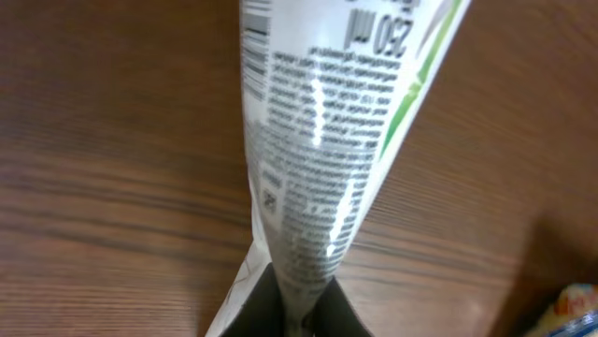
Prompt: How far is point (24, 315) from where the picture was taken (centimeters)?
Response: 11.6 cm

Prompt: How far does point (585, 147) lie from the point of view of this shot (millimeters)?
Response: 221 mm

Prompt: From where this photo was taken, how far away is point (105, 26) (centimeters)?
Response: 9.9 cm

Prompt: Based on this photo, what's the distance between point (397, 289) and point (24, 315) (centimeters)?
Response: 18.6 cm

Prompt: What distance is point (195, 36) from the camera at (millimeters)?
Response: 109 mm

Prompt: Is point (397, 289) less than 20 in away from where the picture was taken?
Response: Yes

